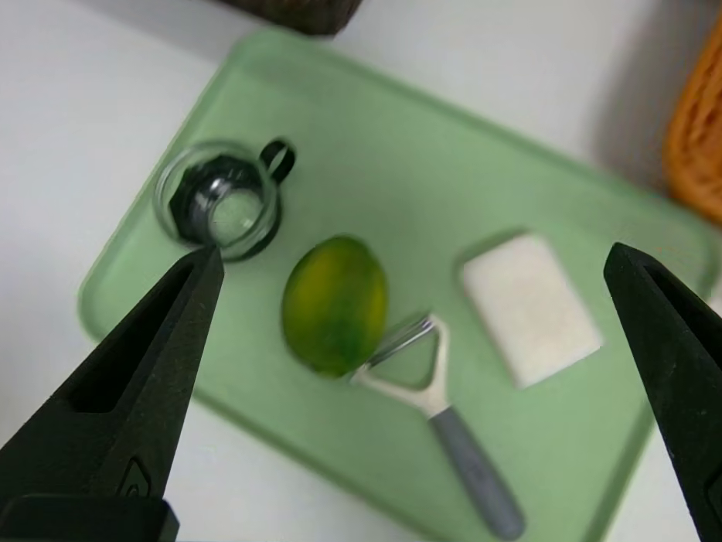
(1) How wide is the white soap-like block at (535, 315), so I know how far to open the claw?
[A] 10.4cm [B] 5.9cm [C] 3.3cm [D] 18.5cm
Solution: B
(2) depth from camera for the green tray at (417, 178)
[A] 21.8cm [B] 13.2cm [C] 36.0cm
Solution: C
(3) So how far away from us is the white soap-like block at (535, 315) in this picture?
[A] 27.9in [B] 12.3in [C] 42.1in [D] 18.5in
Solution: B
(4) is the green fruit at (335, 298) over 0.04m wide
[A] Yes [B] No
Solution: A
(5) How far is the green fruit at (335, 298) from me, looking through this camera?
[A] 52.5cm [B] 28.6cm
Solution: B
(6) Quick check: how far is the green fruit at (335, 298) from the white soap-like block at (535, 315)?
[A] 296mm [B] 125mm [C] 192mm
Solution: B
